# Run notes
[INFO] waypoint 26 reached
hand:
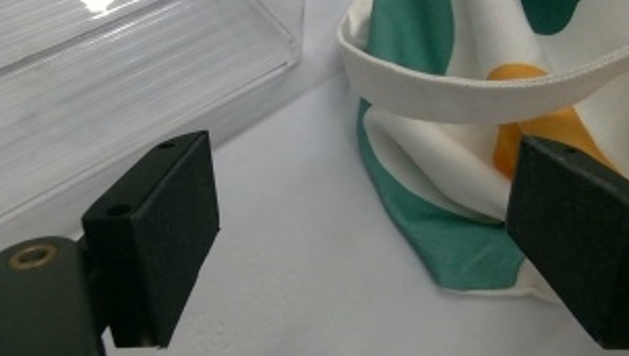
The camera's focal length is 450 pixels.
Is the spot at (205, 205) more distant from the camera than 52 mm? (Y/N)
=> Y
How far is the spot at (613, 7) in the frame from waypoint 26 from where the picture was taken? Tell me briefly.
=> 181 mm from the camera.
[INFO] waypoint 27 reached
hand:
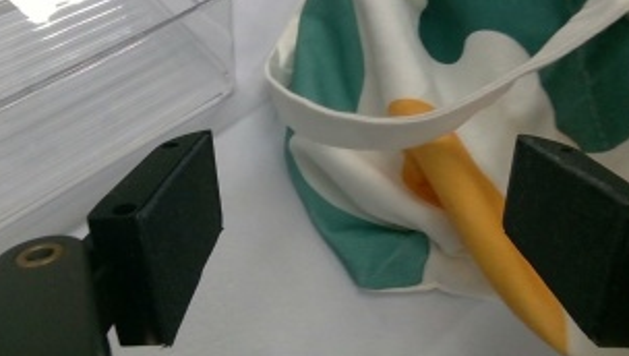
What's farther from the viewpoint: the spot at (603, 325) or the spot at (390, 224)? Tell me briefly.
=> The spot at (390, 224) is more distant.
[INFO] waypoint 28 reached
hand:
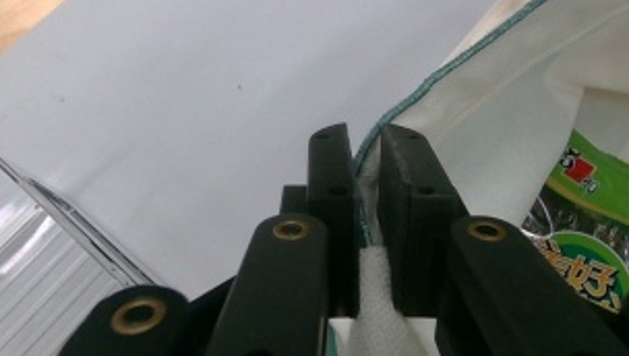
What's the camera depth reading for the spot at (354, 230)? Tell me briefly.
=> Looks like 86 mm.
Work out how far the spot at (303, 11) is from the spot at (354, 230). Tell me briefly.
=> Straight line: 218 mm.
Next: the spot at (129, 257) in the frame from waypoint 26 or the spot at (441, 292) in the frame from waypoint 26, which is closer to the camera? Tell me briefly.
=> The closer one is the spot at (129, 257) in the frame from waypoint 26.
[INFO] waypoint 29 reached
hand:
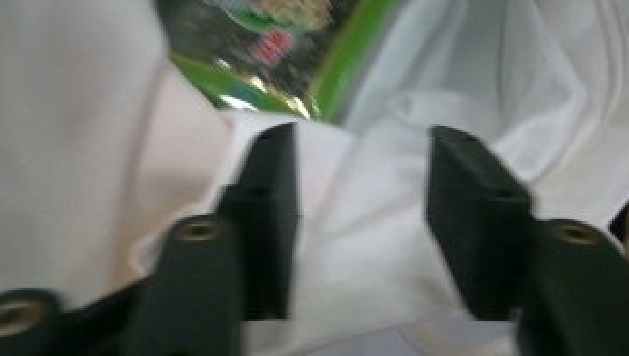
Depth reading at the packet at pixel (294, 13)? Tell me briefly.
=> Roughly 208 mm.
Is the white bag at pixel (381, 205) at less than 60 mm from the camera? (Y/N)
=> N
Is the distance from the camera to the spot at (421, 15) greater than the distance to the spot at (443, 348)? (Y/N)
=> Y
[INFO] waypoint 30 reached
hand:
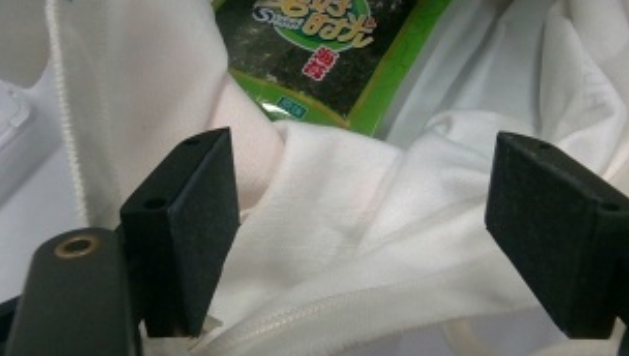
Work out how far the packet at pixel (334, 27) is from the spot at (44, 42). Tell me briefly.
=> About 125 mm, straight-line.
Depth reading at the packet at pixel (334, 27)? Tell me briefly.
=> Somewhere near 217 mm.
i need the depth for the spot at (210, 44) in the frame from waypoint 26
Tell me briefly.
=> I'd estimate 262 mm.
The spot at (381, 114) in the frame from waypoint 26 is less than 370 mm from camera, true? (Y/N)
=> Y
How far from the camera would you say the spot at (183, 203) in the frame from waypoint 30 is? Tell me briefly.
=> I'd say 78 mm.
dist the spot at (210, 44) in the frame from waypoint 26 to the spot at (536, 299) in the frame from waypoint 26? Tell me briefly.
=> Around 219 mm.
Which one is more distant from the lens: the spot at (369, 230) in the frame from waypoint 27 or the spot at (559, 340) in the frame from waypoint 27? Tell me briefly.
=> The more distant is the spot at (369, 230) in the frame from waypoint 27.
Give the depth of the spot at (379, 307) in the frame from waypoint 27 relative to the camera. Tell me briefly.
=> Its depth is about 234 mm.
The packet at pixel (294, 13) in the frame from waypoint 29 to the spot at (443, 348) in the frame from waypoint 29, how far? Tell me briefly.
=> About 163 mm, straight-line.
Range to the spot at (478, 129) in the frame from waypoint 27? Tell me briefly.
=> Its depth is about 213 mm.
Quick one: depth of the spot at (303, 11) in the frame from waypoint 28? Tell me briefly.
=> Estimated at 274 mm.
